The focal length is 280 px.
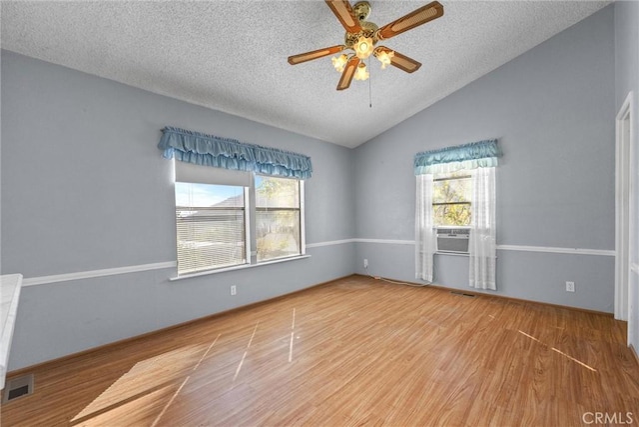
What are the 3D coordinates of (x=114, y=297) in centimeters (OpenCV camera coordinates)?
(-207, 85, 283)

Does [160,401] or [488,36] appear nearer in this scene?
[160,401]

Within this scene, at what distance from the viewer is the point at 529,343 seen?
273 cm

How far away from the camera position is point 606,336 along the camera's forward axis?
2.82 metres

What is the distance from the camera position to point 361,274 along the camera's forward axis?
19.2 feet

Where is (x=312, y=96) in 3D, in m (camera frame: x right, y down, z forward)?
(-0.10, -1.60, 3.83)

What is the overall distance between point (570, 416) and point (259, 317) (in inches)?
116

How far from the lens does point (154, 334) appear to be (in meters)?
3.06

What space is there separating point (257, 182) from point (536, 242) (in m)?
4.02

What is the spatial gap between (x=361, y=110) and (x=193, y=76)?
250cm

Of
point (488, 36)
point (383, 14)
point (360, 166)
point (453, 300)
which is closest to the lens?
point (383, 14)

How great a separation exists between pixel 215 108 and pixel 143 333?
9.10ft

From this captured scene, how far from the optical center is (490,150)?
4098 mm

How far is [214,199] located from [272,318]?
5.57 feet

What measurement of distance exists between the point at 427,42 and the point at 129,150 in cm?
353

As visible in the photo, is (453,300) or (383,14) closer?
(383,14)

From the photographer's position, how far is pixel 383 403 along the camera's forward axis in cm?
191

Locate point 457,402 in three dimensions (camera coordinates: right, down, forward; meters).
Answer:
(0.94, 1.28, 1.90)

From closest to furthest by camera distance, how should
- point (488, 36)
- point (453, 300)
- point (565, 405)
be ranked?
1. point (565, 405)
2. point (488, 36)
3. point (453, 300)

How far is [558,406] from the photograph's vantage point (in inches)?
72.2

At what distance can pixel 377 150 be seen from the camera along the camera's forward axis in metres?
5.48

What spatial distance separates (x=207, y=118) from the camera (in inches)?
140

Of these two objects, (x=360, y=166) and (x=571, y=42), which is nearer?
(x=571, y=42)
